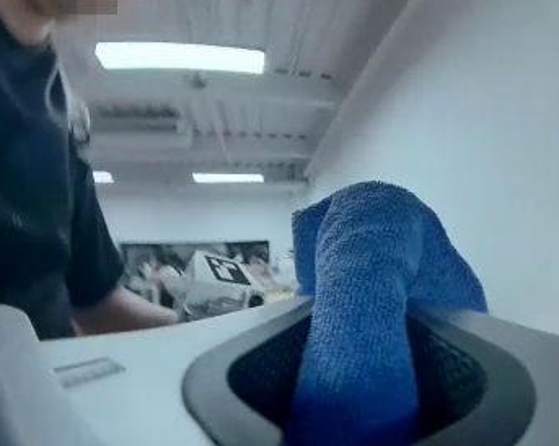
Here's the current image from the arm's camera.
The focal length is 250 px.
Q1. How far is the surface at x=457, y=196 from me, looking through this camera?
(1) 134.1 centimetres (2) 65.2 centimetres (3) 192.4 centimetres (4) 93.5 centimetres
A1. (4)

Q2. How far is the surface at x=450, y=189 from me, looking through this camera?
(1) 58.5 centimetres (2) 97.6 centimetres
A2. (2)

Q3. How far is the surface at x=458, y=62 from me, looking through this camera?
(1) 77.8 centimetres (2) 36.5 centimetres (3) 17.2 centimetres
A3. (1)

Q4. How far is the surface at x=468, y=158 from me, looking through this camera?
(1) 83.1 centimetres (2) 168.4 centimetres
A4. (1)

Q5. How far is the surface at x=460, y=54 from me, looking through this camera?
(1) 122.3 centimetres (2) 75.4 centimetres
A5. (2)

Q6. How far is the surface at x=162, y=21 from me, looking through this camera?
(1) 169.2 centimetres (2) 112.6 centimetres
A6. (1)

Q7. Let me check the distance from the surface at x=162, y=21 to the surface at x=215, y=241.
(1) 709.8 centimetres (2) 348.5 centimetres
A7. (2)

Q8. What depth does the camera see the surface at x=215, y=241 at?
(1) 461.2 centimetres (2) 831.8 centimetres
A8. (1)

